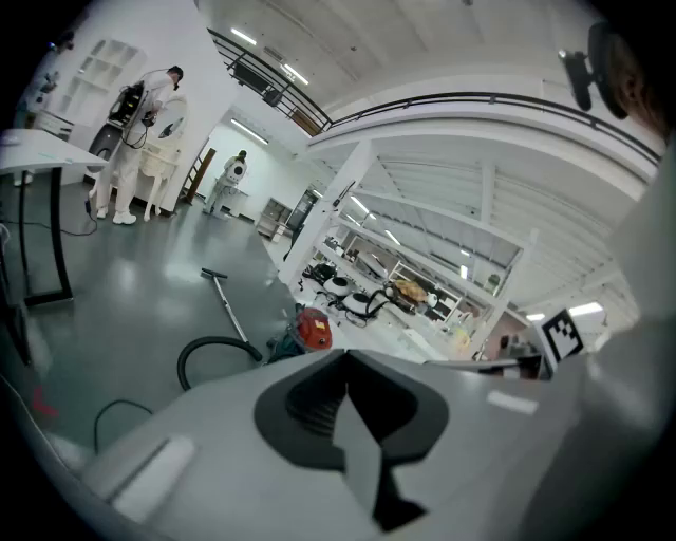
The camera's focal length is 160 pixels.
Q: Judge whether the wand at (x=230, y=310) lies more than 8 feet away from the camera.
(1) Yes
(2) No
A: 2
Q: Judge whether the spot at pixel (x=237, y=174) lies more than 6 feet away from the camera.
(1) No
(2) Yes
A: 2
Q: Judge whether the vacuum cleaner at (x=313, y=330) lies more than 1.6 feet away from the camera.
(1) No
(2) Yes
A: 2
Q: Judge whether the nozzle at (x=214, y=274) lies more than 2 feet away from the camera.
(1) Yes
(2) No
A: 1
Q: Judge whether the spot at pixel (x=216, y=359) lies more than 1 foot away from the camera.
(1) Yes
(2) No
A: 1
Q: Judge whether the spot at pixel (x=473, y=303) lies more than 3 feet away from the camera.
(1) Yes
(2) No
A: 1
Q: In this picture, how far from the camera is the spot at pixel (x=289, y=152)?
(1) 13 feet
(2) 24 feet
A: 1
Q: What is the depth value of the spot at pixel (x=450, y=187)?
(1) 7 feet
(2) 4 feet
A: 1
